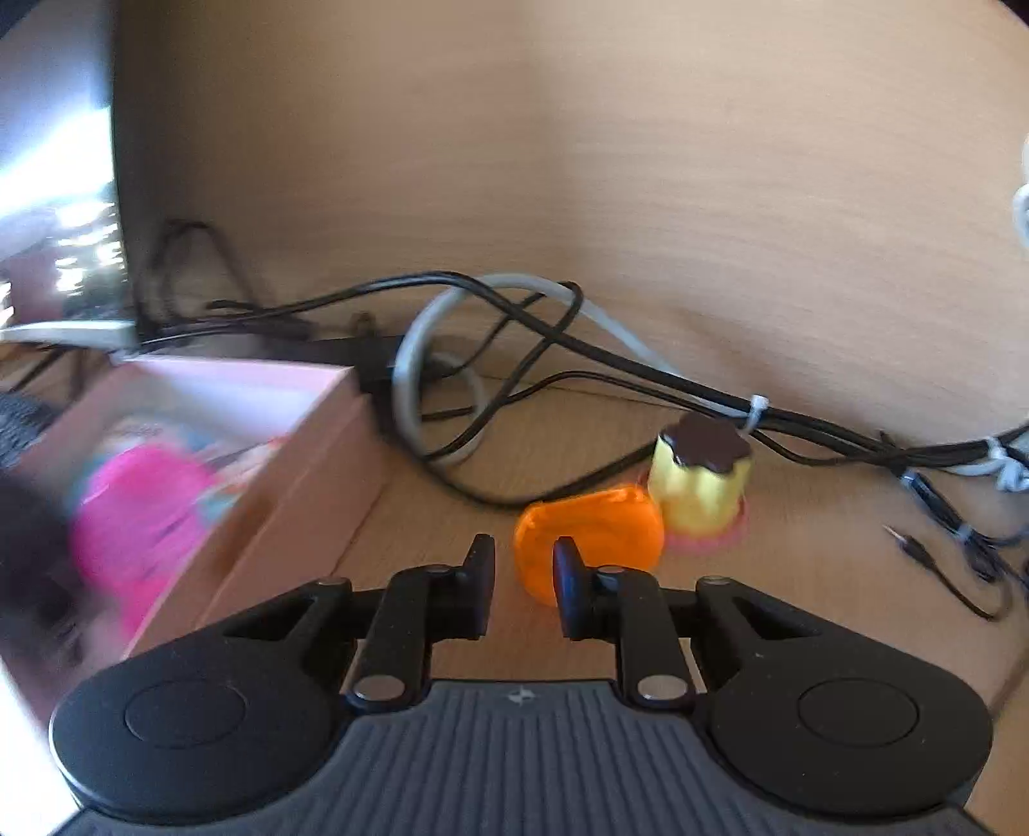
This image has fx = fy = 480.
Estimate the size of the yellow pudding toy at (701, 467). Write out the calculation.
Real size ~ 5.5 cm
Edges: (685, 540), (712, 418)
Size in pixels = sqrt((712 - 685)**2 + (540 - 418)**2) = 125 px
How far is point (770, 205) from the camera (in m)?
0.186
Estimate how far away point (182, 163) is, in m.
0.276
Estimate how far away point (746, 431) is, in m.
0.214
